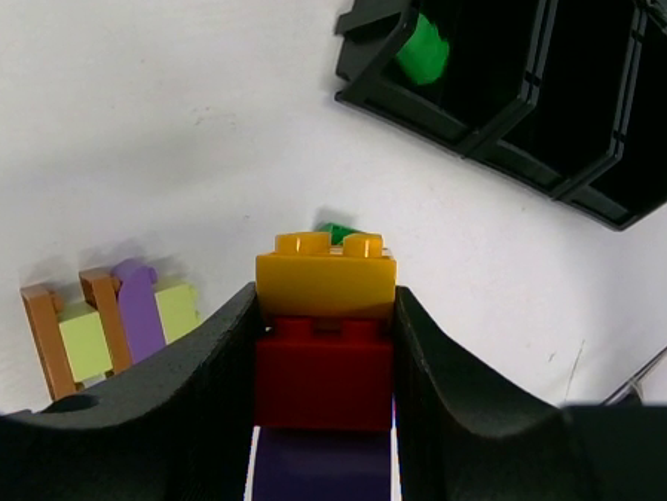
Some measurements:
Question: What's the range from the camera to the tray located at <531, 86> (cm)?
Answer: 40.0 centimetres

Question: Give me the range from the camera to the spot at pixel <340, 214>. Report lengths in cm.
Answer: 41.5 centimetres

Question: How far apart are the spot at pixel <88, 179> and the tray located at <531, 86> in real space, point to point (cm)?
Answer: 29.5 centimetres

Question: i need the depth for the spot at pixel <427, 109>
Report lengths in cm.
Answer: 39.7 centimetres

